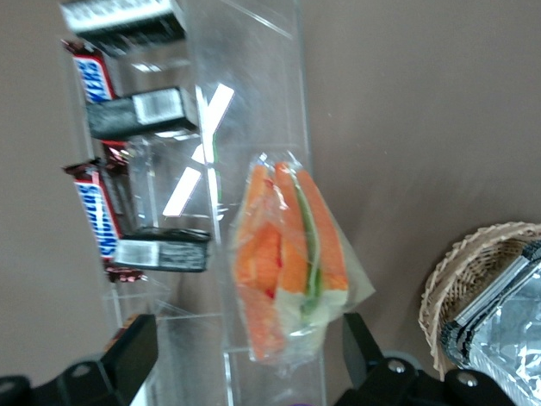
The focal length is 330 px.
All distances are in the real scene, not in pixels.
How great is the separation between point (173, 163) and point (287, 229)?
25.8 centimetres

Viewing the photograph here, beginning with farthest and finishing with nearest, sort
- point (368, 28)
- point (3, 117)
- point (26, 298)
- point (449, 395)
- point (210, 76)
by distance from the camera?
point (26, 298) > point (3, 117) > point (368, 28) > point (210, 76) > point (449, 395)

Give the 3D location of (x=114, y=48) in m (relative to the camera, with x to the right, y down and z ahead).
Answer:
(-0.125, -0.123, 0.264)

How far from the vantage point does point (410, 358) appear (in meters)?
0.415

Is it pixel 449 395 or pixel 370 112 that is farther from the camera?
pixel 370 112

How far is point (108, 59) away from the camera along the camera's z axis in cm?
34.0

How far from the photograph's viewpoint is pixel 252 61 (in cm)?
24.0

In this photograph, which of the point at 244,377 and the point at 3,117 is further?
the point at 3,117

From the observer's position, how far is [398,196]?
1.270 feet

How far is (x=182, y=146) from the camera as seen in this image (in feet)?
1.240

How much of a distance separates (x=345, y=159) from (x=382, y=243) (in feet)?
0.363

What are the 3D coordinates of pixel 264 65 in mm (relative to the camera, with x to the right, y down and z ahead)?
(-5, -100, 240)

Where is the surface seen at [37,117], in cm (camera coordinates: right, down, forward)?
(-27.1, -9.9, 38.4)

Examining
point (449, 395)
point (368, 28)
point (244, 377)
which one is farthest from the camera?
point (368, 28)

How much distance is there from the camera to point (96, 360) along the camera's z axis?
10.5 centimetres

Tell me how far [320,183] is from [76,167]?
26.4 cm

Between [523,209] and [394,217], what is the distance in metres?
0.151

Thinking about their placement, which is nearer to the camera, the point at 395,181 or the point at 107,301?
the point at 395,181

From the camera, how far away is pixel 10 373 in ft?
1.416

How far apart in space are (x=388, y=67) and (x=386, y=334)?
31.8 cm

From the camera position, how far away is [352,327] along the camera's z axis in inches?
4.89

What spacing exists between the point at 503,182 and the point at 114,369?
0.431 m

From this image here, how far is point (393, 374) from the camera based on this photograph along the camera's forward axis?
0.092 m
